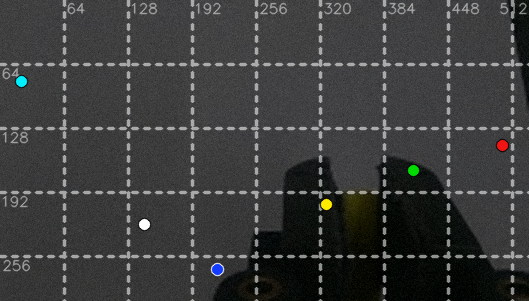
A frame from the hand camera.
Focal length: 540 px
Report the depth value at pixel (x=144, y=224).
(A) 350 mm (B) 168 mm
(B)
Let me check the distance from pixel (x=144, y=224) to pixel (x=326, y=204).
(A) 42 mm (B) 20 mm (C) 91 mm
(C)
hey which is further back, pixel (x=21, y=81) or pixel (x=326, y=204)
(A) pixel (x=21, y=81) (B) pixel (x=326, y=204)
(A)
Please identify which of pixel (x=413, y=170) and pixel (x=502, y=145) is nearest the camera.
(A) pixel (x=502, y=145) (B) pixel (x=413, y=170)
(B)
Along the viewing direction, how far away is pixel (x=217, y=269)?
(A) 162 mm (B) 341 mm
(A)
